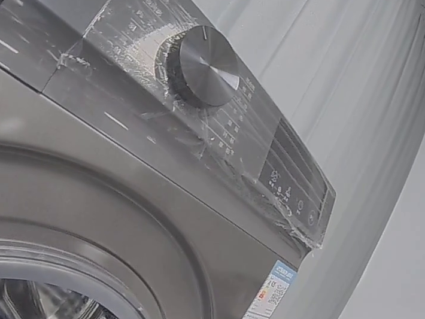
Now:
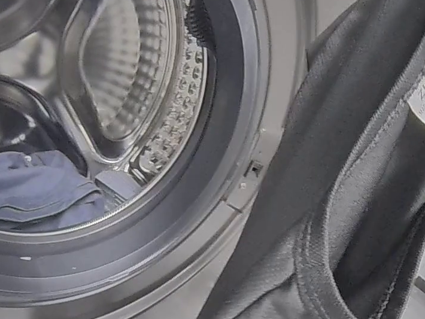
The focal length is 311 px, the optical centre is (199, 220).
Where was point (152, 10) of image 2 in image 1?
hidden
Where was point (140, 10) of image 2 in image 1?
hidden
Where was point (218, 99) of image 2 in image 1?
out of view
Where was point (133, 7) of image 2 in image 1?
hidden
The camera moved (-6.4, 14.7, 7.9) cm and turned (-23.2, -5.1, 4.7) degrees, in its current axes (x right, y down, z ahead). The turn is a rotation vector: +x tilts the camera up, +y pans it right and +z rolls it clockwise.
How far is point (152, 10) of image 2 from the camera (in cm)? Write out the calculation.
In image 1: hidden, so can't triangulate
Estimated depth ≈ 45.6 cm
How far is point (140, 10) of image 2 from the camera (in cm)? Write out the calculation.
In image 1: hidden, so can't triangulate
Estimated depth ≈ 44.7 cm
